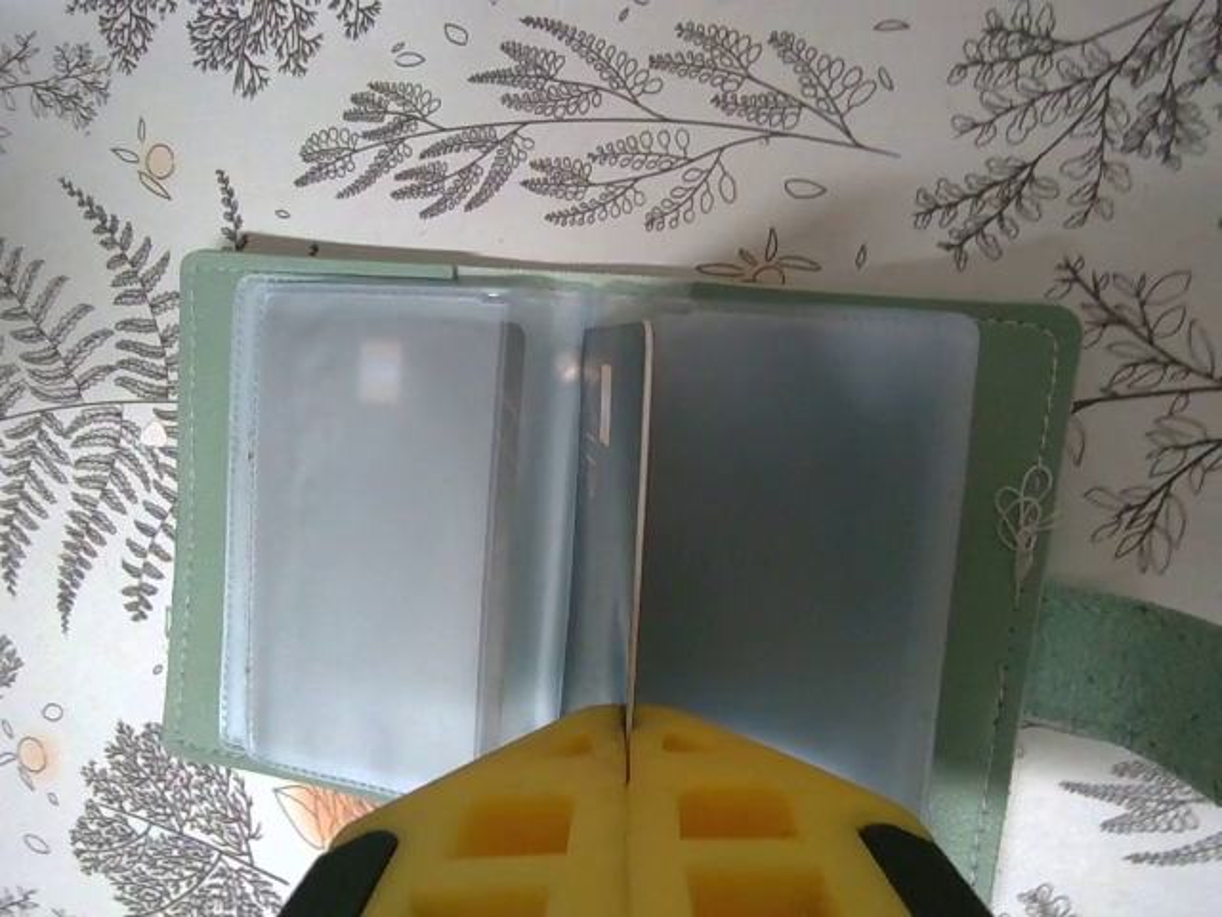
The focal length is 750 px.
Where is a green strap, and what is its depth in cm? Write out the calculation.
Pixel: (1127, 669)
Opposite edges: (1121, 744), (1154, 604)
Size in pixels = √((1154 − 1121)² + (744 − 604)²) = 144 px
True size ≈ 2.2 cm
Depth = focal length × true size ÷ size in pixels = 750 × 2.2 ÷ 144 = 11.5 cm
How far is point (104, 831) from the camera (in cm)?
17.5
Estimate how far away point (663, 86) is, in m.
0.126
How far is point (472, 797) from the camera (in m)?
0.069
